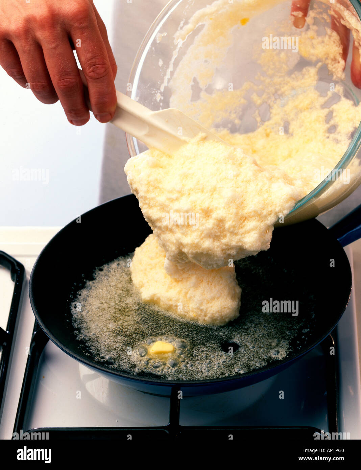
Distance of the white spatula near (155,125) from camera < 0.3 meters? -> no
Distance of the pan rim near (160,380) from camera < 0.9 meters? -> yes
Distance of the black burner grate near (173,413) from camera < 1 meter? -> yes
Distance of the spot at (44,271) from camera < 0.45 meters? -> no
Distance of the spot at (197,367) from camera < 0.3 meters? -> no
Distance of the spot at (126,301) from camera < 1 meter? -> yes
